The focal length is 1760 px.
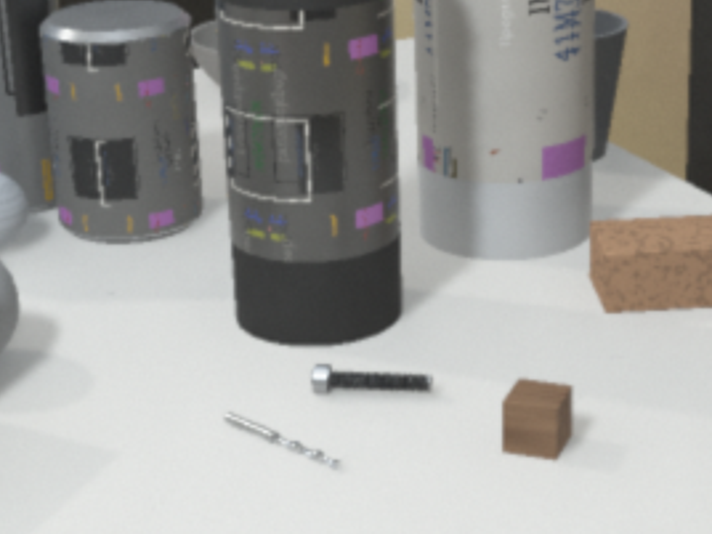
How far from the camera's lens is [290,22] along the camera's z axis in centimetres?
71.3

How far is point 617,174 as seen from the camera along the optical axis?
0.963 metres

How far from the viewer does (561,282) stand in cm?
82.4

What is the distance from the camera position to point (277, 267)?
757 millimetres

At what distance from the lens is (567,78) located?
0.826m

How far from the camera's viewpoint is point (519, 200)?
0.840 meters

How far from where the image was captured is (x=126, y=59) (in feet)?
2.795

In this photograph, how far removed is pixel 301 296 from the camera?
759 millimetres
